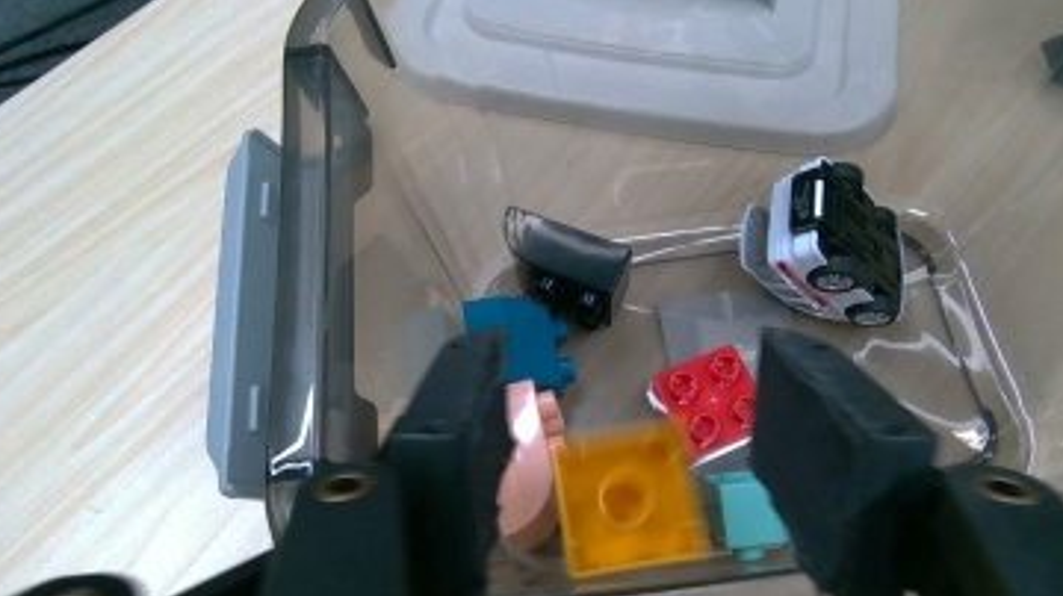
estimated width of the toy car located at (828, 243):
62 mm
